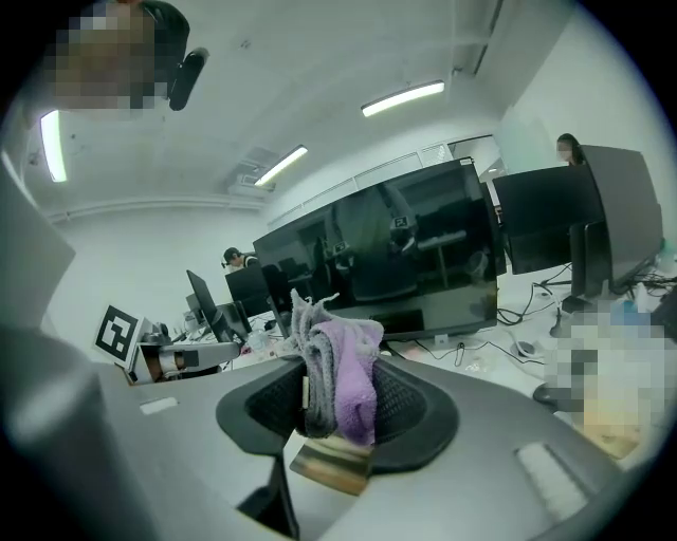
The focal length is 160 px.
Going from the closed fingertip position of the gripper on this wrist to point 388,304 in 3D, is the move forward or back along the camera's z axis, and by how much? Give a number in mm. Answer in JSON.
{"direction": "forward", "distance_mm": 263}

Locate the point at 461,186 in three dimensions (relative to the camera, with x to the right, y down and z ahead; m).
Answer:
(0.246, -0.175, 0.252)

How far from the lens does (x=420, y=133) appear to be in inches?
81.04

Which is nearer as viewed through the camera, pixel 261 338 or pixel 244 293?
pixel 261 338

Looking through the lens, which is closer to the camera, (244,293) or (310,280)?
(310,280)

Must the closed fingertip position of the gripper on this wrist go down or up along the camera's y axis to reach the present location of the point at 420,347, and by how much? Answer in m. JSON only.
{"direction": "down", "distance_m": 0.171}

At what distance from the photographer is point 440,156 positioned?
2080 mm

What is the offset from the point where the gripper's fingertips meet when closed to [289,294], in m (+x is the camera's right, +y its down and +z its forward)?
(-0.148, 0.013, 0.374)

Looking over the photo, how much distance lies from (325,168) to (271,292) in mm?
3193

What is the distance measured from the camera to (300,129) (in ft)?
7.871

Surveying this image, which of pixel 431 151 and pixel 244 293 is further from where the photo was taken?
pixel 431 151

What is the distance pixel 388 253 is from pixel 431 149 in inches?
121.03

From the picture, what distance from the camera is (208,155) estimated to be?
1954 mm

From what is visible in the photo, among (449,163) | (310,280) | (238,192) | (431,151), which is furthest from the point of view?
(238,192)

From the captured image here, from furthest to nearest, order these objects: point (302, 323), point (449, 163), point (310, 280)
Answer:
point (310, 280), point (449, 163), point (302, 323)

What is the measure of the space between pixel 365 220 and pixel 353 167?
2.985 metres

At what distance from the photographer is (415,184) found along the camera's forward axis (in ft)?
0.942

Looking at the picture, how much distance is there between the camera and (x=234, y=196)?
2989mm

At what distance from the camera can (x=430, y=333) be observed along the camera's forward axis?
1.130 ft

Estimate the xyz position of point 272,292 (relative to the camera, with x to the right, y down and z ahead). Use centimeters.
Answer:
(-22.4, 6.4, 51.0)

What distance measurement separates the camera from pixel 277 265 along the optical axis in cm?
47.0

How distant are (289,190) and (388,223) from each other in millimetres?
3683

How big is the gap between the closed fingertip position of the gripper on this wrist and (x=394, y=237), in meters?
0.287

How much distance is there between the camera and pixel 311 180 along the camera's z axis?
3.043 metres

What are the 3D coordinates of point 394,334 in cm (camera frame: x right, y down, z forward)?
(13.8, 15.6, 37.9)

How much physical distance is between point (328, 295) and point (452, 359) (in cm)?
38.2

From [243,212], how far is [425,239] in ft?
14.159
